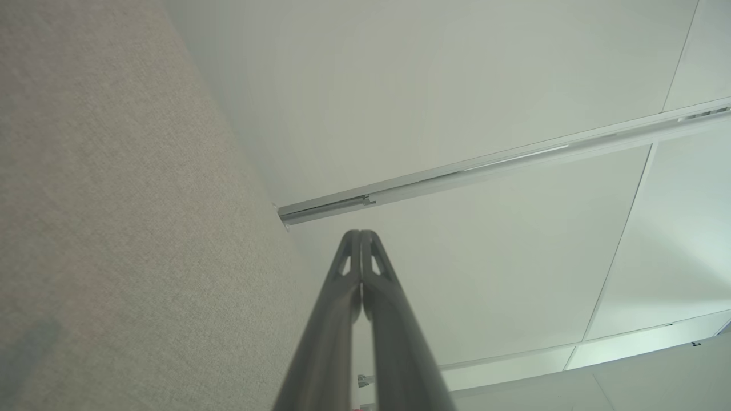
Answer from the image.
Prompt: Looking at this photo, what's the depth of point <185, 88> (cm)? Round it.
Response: The camera is separated from point <185, 88> by 28 cm.

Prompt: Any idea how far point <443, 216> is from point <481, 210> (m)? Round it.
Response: The Euclidean distance from point <443, 216> to point <481, 210> measures 0.11 m.

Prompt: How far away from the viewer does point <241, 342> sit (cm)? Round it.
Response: From where the picture was taken, point <241, 342> is about 26 cm away.

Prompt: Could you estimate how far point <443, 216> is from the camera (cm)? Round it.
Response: The z-distance from the camera to point <443, 216> is 81 cm.

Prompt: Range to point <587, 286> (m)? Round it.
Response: In camera coordinates, point <587, 286> has a depth of 1.03 m.

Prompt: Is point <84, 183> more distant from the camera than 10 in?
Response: No.

